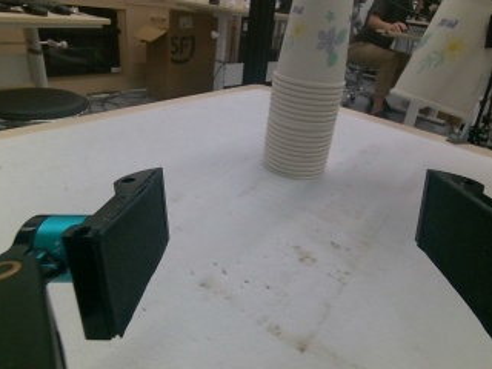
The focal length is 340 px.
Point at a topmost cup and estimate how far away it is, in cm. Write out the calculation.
Location: (315, 39)
Edge pixels: (285, 35), (348, 43)
Span in the image = √((348 − 285)² + (43 − 35)²) = 64 px
True span ≈ 5.8 cm
Depth = focal length × true span / span in the image = 340 × 5.8 / 64 = 30.8 cm
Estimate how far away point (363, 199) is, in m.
0.336
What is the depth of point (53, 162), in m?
0.319
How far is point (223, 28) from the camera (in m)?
2.414
